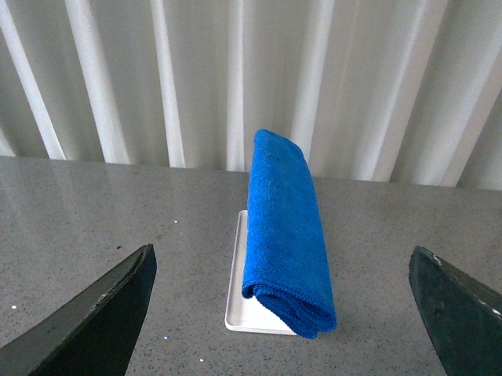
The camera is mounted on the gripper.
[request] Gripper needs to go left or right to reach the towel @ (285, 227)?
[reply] right
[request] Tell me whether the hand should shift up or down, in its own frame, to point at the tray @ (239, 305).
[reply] down
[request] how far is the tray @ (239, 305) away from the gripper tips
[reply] 33.6 centimeters
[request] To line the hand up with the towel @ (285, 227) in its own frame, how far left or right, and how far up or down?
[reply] 2.9 centimeters right; 13.3 centimeters down
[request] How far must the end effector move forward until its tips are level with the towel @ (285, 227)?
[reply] 19.8 centimeters
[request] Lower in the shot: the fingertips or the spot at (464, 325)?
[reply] the spot at (464, 325)
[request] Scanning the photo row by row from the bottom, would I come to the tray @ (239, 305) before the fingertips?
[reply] yes
